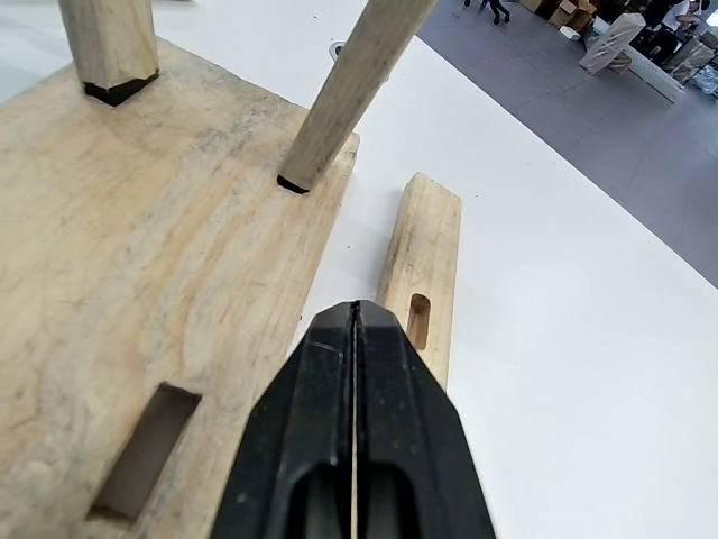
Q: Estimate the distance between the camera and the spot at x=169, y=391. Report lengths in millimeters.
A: The depth is 103 millimeters.
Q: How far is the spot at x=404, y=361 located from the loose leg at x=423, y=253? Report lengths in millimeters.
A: It comes to 116 millimeters.
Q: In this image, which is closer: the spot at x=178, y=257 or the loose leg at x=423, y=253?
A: I'd say the spot at x=178, y=257.
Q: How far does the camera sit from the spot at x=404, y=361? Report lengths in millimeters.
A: 68 millimeters from the camera.
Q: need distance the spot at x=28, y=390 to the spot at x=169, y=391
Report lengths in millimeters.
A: Just about 35 millimeters.
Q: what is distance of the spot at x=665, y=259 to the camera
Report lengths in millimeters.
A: The depth is 331 millimeters.
